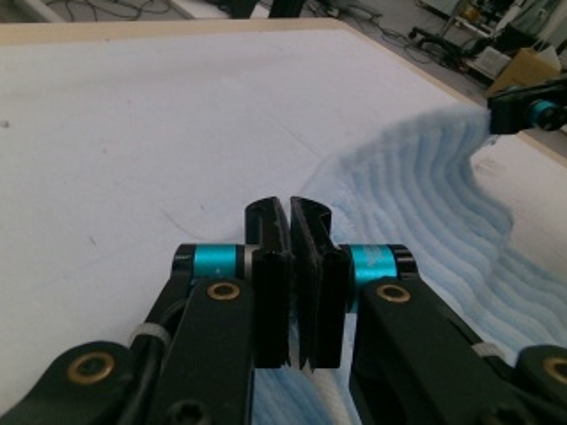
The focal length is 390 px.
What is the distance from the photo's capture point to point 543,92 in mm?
259

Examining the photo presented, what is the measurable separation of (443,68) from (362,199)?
3258mm

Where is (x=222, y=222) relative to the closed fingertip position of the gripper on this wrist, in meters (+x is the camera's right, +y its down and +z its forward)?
(-0.035, -0.002, 0.109)

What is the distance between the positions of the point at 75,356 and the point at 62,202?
163 millimetres

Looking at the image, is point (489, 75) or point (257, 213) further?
point (489, 75)

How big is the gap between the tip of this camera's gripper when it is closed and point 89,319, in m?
0.10

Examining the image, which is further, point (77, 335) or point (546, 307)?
point (546, 307)

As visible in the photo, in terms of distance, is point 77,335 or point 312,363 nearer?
point 312,363

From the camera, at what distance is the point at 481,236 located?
291mm

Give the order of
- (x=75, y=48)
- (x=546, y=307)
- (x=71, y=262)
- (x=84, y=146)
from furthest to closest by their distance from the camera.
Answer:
(x=75, y=48), (x=546, y=307), (x=84, y=146), (x=71, y=262)

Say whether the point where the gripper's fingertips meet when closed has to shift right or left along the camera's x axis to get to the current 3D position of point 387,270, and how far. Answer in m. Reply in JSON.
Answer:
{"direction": "right", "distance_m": 0.024}

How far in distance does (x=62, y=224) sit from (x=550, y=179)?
488 mm

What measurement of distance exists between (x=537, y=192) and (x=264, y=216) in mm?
407

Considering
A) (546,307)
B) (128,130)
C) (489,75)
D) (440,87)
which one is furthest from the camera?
(489,75)

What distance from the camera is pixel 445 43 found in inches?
128.32

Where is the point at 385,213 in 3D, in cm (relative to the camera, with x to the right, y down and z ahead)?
(6.6, 0.1, 26.2)

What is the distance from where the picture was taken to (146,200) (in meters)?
0.21

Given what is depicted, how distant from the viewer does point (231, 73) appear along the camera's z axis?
36.3 centimetres

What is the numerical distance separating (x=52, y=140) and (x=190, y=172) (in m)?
0.09

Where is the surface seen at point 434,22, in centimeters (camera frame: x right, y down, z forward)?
(142.0, -180.4, 377.2)

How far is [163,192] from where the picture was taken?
22.3 cm

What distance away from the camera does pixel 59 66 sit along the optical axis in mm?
273

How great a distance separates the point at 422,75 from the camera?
572mm

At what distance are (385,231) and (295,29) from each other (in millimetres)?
380

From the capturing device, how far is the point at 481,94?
2922mm

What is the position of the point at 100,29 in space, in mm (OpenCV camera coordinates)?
(-167, -167, 334)

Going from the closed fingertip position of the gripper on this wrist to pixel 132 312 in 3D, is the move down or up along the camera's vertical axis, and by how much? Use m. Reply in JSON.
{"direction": "down", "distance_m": 0.037}
